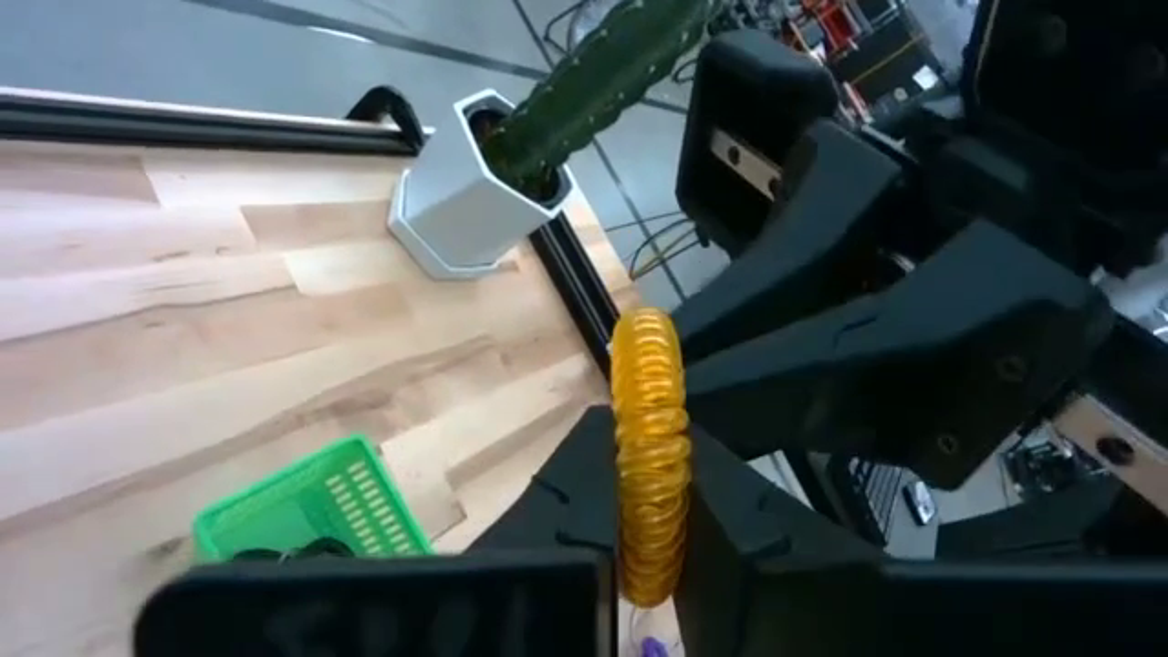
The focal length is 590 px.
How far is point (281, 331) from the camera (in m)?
0.49
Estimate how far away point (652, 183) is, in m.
3.38
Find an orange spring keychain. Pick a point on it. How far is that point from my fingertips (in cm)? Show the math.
Where the fingertips would meet: at (644, 437), depth ≈ 11.0 cm
Orange spring keychain: at (646, 349), depth ≈ 9.3 cm
Ahead = object depth − fingertip depth = 9.3 − 11.0 = -1.7 cm
Right of the fingertips ≈ -0.1 cm
Down from the fingertips ≈ -1.7 cm
Distance = √(ahead² + right² + down²) = √((-1.7)² + (-0.1)² + (-1.7)²) = 2.4 cm
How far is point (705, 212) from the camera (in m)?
0.21
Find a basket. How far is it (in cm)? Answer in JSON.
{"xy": [331, 499], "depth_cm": 41.9}
